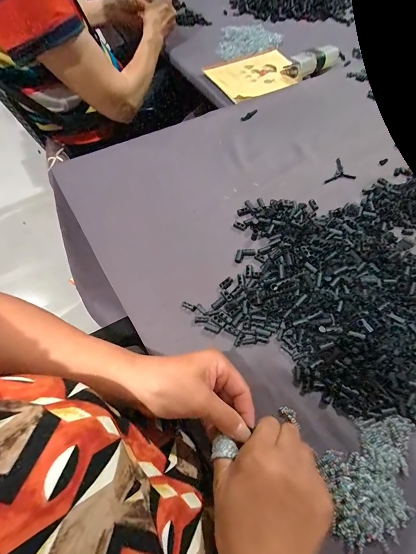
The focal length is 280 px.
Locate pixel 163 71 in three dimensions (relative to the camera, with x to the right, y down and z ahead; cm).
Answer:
(-11.3, -52.9, 72.5)

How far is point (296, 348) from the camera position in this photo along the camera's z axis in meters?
0.342

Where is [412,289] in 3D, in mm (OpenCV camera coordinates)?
(271, 17, 375)

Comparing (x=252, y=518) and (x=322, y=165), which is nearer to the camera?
(x=252, y=518)

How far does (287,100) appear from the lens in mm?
610

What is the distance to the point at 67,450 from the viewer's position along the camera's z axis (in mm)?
169

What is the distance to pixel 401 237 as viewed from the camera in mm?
441

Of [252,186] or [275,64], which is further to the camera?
[275,64]

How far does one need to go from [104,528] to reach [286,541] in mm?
128

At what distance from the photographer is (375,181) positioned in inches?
19.65

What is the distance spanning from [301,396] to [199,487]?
0.145m

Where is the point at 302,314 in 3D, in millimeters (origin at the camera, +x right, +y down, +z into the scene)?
(117, 47, 349)

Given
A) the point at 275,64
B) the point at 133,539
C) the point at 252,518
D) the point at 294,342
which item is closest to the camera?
the point at 133,539

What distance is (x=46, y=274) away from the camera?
125.6cm

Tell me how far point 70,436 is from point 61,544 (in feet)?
0.163

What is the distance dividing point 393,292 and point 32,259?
1.313m

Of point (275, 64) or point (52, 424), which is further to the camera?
point (275, 64)

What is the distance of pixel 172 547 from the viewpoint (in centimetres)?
20.4

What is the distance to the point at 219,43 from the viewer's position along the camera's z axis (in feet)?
2.432

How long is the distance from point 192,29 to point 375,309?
867 millimetres

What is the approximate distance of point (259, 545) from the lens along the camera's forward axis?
20.0 centimetres

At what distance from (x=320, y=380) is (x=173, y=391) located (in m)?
0.181

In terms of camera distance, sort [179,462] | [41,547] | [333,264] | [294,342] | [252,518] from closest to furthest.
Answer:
[41,547]
[252,518]
[179,462]
[294,342]
[333,264]
